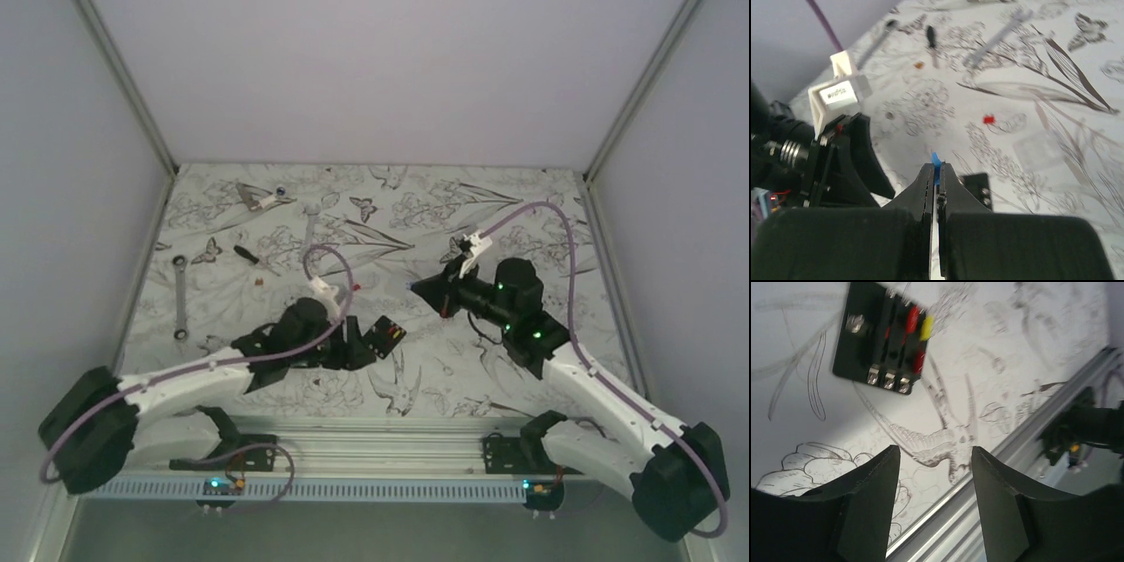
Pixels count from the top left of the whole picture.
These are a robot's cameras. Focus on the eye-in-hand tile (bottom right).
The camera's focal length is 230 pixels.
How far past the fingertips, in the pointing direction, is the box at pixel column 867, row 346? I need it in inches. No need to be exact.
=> About 3 in
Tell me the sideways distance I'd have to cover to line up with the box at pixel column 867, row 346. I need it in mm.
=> 50 mm left
